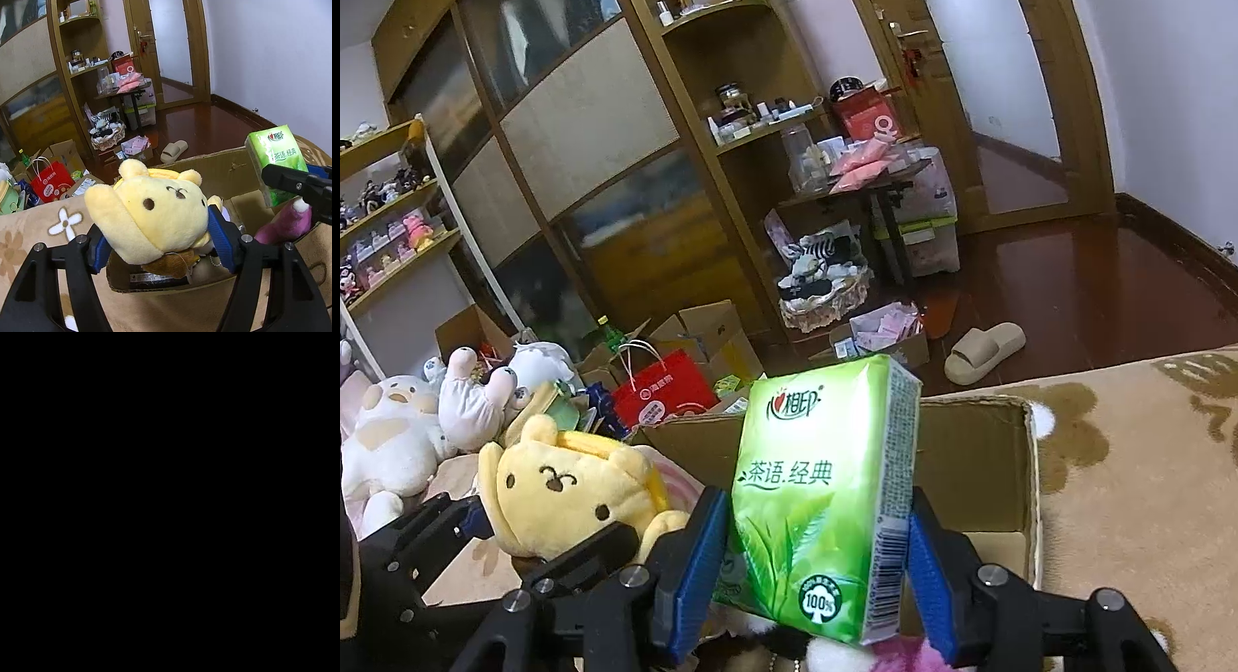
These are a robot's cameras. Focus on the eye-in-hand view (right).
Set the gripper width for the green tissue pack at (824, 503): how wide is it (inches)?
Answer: It measures about 2.0 inches.
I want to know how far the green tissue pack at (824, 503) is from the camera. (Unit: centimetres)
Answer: Maybe 9.7 centimetres.
